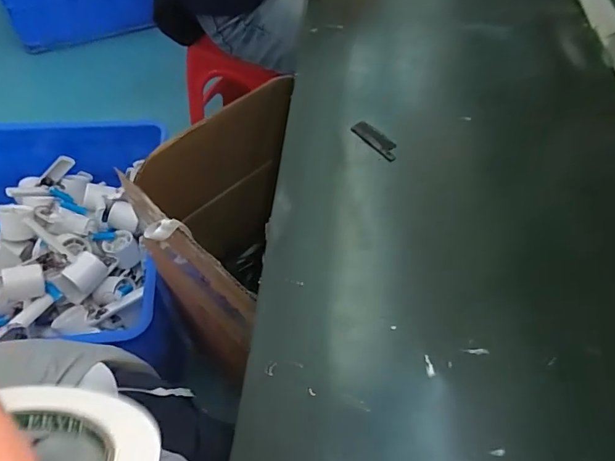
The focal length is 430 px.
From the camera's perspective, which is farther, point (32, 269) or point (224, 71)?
point (224, 71)

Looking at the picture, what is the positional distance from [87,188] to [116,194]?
10.5 centimetres

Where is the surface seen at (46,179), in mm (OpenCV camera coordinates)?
(-577, -113, 944)

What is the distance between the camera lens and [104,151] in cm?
96.8

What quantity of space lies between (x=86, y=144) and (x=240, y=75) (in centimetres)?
38.4

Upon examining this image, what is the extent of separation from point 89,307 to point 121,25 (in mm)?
1205

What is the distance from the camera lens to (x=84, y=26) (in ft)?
5.054

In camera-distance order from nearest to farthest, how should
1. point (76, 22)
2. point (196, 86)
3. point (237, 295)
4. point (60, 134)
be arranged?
point (237, 295)
point (60, 134)
point (196, 86)
point (76, 22)

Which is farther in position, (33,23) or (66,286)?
(33,23)

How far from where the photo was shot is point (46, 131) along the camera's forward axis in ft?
3.127

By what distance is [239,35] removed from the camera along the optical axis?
877mm

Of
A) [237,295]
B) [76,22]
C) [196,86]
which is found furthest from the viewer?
[76,22]

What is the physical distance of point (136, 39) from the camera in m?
1.807

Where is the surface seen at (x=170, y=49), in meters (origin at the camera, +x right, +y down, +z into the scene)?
(-0.541, -0.716, 1.687)

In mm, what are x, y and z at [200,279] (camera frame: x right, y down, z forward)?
(-128, 59, 513)

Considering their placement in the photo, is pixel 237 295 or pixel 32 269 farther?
pixel 32 269

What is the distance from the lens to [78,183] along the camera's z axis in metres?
0.961

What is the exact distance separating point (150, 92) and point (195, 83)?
101.4cm

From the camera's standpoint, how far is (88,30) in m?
1.545

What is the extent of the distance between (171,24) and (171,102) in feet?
3.260

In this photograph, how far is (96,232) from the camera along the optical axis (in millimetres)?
826

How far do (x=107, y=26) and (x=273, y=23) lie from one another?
3.163 ft

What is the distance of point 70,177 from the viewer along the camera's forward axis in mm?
963
